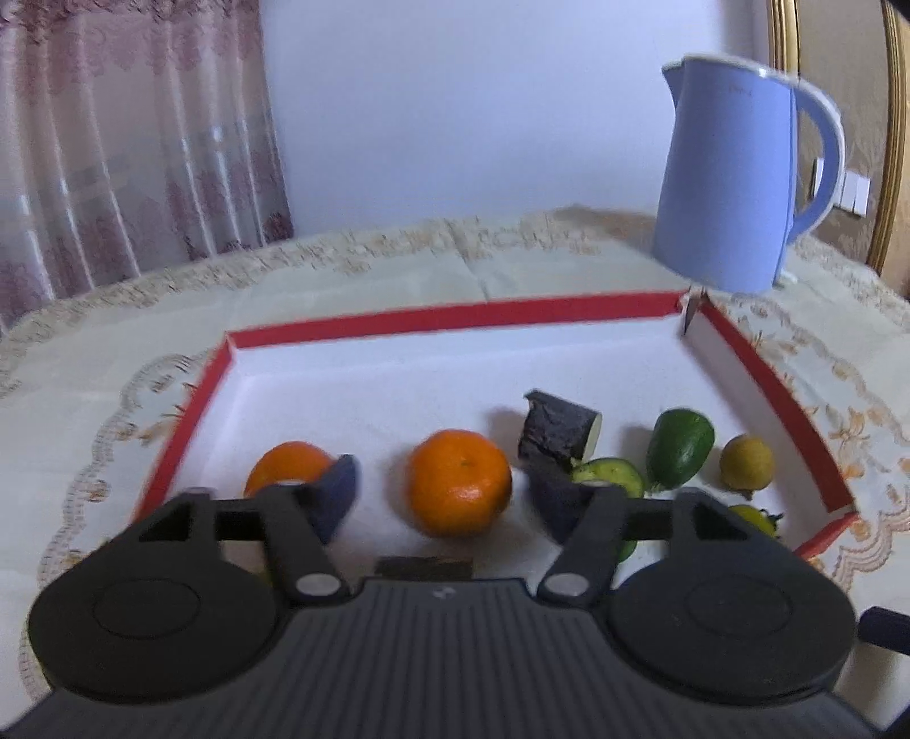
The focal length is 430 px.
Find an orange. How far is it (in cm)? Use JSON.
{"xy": [459, 484], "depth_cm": 14.6}
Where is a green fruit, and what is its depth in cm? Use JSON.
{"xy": [679, 447], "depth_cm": 16.4}
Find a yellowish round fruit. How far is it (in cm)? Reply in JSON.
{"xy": [745, 462], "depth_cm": 15.2}
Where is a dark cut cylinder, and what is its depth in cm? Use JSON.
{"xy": [561, 435], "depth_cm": 16.6}
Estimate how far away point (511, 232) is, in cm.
45.5
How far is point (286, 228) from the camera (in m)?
1.136
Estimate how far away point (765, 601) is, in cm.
4.4
